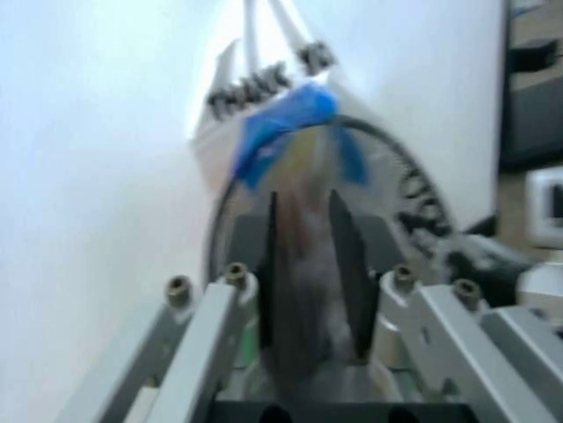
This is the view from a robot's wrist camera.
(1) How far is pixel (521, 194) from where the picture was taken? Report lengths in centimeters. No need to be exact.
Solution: 82 cm
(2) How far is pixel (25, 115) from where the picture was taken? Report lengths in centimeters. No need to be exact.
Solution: 38 cm
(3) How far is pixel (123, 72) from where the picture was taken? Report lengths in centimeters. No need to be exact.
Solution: 40 cm
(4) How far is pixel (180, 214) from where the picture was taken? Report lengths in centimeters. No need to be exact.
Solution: 48 cm
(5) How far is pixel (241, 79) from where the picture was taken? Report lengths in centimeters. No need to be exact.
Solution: 43 cm
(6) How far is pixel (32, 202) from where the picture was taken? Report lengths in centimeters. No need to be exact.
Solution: 41 cm
